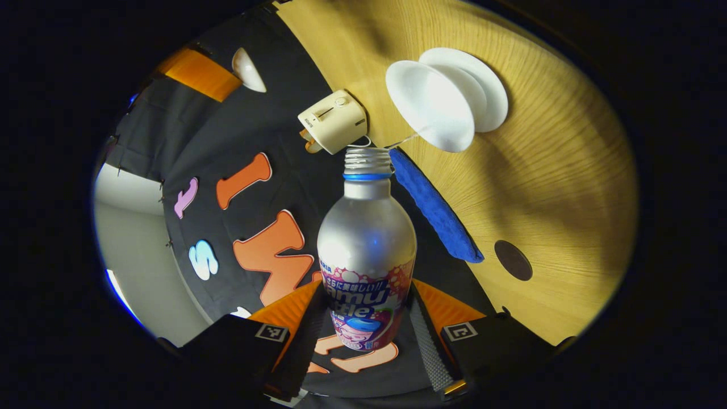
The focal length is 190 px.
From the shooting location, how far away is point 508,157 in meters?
0.12

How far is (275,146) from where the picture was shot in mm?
561

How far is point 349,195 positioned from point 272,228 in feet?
1.93

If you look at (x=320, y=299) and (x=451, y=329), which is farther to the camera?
(x=320, y=299)

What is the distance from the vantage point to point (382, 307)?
0.314 ft

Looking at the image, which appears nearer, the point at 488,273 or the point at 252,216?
the point at 488,273

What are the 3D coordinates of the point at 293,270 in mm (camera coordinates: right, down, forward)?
(-231, 228, 525)

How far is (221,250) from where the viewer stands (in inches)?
23.72

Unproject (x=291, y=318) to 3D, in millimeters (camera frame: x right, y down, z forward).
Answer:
(-41, 70, 77)

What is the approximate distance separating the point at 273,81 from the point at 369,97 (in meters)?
0.47

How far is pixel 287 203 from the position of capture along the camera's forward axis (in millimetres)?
619

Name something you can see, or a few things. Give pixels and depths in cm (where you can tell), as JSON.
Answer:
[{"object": "water bottle", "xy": [366, 250]}, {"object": "dark round coaster", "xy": [513, 260], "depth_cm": 20.2}]

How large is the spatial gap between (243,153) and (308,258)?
50.5cm

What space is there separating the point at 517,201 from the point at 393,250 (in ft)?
0.53

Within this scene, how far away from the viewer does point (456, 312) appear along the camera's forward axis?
7.8 centimetres

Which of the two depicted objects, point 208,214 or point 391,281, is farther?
point 208,214

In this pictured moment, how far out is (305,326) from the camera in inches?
2.92

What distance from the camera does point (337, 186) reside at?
24.72 inches
